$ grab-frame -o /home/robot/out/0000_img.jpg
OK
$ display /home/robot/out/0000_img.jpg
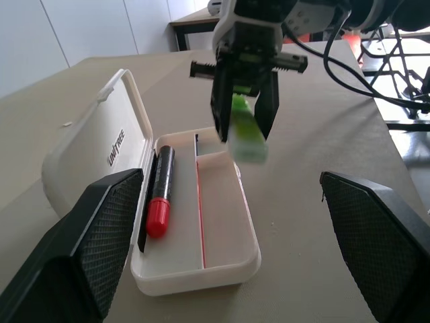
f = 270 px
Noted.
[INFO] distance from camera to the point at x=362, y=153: 29.0 cm
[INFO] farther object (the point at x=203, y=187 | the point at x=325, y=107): the point at x=325, y=107
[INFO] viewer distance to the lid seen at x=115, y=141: 23.3 cm
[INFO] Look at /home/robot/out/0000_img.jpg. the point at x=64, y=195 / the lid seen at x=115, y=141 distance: 9.3 cm
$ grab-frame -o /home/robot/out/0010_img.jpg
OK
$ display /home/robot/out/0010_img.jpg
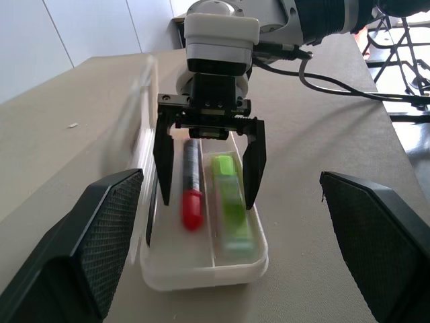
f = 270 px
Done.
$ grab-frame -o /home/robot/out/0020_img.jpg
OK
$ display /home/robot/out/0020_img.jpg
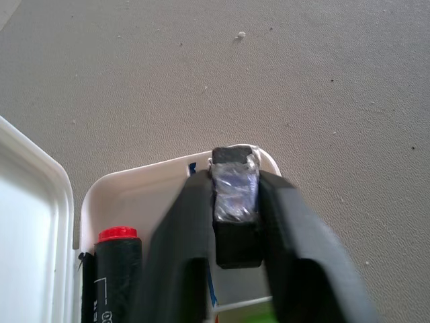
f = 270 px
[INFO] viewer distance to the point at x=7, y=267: 10.8 cm
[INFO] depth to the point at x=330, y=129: 12.6 cm
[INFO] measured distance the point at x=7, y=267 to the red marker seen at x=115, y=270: 4.7 cm
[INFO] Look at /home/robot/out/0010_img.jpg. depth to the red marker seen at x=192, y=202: 21.8 cm
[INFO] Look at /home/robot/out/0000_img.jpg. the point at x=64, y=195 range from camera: 14.8 cm
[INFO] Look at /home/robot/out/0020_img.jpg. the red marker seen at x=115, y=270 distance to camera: 10.4 cm
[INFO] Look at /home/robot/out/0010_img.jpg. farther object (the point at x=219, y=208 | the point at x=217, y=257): the point at x=219, y=208
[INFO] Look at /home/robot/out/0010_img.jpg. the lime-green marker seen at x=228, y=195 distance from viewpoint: 22.8 cm
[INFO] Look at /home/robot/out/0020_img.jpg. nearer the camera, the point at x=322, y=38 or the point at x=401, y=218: the point at x=401, y=218
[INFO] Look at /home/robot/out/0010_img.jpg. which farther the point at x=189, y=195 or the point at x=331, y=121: the point at x=331, y=121
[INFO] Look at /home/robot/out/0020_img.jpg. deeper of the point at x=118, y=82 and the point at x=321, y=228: the point at x=118, y=82
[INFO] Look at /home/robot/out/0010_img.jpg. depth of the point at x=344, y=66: 48.1 cm
